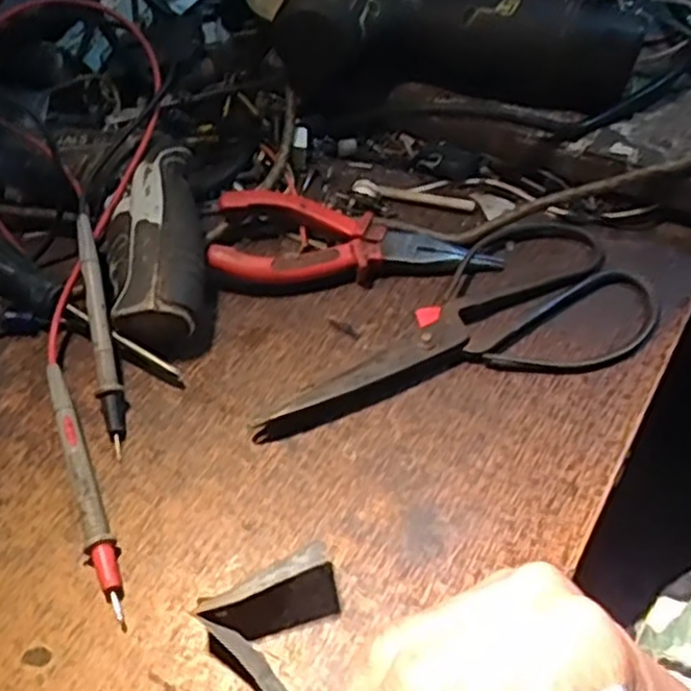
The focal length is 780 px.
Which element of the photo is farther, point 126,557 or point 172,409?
point 172,409

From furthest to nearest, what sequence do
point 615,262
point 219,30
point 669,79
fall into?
point 219,30 > point 669,79 > point 615,262

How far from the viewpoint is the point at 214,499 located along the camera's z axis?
13.03 inches

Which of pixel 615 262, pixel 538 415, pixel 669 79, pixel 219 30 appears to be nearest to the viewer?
pixel 538 415

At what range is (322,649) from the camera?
0.294 m

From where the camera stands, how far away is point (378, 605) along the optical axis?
306mm

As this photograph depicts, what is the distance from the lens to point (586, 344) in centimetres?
38.4

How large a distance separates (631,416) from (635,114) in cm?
18.3

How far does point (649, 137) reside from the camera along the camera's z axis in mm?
434

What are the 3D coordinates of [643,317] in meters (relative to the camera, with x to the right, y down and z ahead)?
(0.145, -0.014, 0.395)

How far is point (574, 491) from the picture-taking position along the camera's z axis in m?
0.336

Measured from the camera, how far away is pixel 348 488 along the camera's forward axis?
33.5 centimetres

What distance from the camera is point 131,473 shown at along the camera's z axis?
337mm

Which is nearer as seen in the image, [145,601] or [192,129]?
[145,601]

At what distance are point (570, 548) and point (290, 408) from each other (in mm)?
127

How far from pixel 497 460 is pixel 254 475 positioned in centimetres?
10.5

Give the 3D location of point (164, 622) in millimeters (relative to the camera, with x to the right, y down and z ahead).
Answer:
(-70, 106, 297)

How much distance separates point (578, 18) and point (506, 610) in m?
0.326

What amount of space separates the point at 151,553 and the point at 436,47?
1.092ft

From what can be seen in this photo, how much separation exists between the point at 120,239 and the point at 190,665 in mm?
199

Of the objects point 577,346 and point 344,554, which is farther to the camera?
point 577,346

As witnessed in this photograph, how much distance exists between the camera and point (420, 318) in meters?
0.388

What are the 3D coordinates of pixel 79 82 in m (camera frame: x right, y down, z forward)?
(-0.178, -0.176, 0.501)
